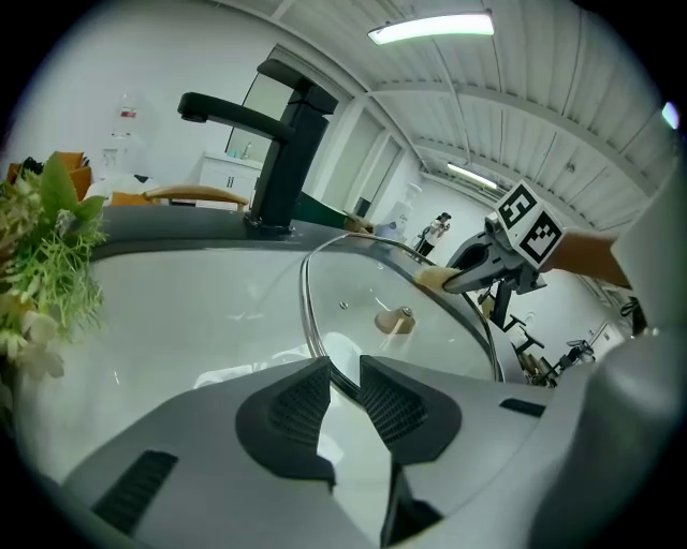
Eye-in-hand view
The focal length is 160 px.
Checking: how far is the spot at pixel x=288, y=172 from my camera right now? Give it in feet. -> Approximately 0.5 feet.
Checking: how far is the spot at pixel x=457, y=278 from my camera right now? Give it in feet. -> Approximately 0.7 feet.
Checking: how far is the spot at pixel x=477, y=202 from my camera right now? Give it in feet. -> Approximately 11.1 feet.
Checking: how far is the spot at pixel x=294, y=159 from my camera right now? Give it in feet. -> Approximately 0.5 feet.
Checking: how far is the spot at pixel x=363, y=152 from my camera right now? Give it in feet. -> Approximately 9.6 feet.
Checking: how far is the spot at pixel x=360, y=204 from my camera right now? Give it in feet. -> Approximately 13.3 feet.
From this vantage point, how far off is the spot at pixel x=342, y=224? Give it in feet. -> Approximately 9.9 feet.
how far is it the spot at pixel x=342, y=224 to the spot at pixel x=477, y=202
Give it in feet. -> Estimated: 12.2 feet.
